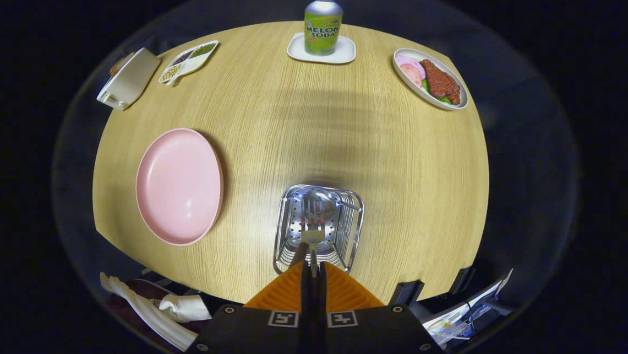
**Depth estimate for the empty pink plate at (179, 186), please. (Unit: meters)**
about 0.234 meters

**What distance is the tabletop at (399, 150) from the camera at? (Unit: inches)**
about 10.1 inches

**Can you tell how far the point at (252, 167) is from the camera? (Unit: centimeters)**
about 24.7 centimeters

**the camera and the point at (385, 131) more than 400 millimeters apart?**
nope

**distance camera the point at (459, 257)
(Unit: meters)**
about 0.230 meters

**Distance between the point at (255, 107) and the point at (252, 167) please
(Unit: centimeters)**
about 11.4 centimeters

